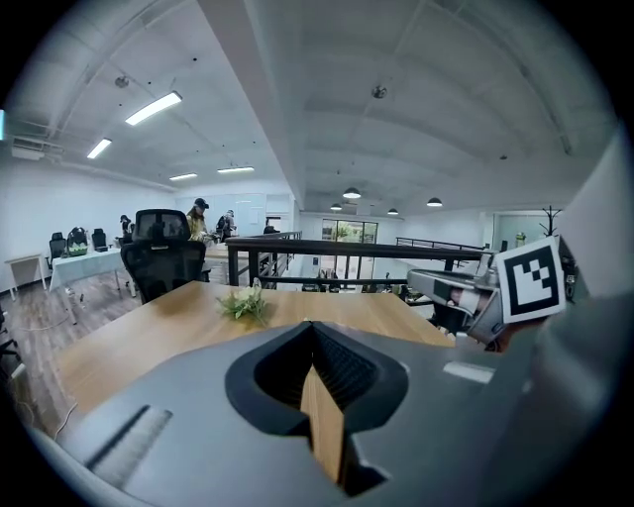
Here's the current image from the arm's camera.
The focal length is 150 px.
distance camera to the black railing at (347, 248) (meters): 0.86
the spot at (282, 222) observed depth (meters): 5.32
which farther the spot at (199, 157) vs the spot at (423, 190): spot at (423, 190)
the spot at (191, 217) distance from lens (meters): 1.77
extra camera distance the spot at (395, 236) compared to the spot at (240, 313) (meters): 5.78
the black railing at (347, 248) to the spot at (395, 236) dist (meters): 6.46
